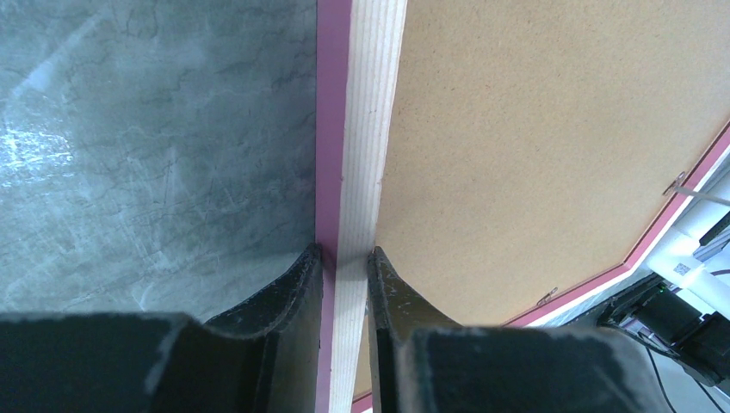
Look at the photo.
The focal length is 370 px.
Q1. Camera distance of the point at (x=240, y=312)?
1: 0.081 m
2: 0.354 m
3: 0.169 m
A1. 1: 0.081 m

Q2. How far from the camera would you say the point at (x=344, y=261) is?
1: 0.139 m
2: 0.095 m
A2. 1: 0.139 m

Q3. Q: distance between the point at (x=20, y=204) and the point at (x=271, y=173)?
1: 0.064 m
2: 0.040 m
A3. 1: 0.064 m

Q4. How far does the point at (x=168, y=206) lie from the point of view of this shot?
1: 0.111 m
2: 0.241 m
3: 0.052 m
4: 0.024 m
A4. 1: 0.111 m

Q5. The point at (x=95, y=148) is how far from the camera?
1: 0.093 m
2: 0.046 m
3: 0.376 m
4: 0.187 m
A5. 1: 0.093 m

